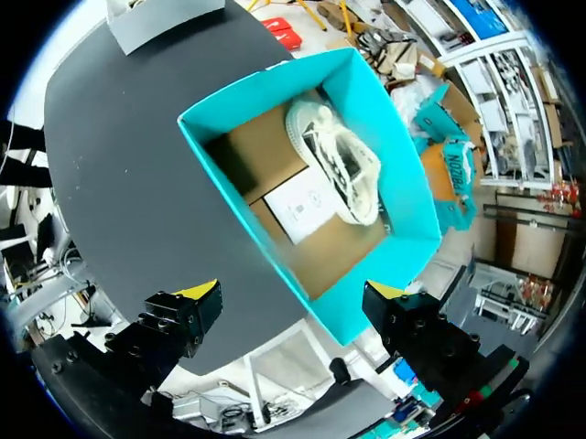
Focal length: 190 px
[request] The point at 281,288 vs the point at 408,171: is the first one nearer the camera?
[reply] no
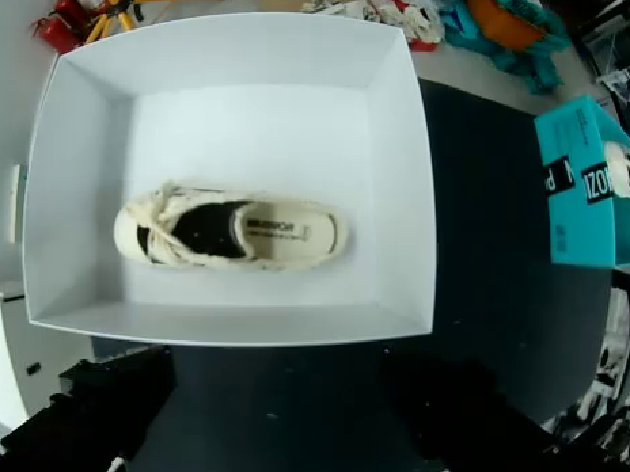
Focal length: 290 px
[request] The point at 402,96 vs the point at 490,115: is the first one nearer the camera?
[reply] yes
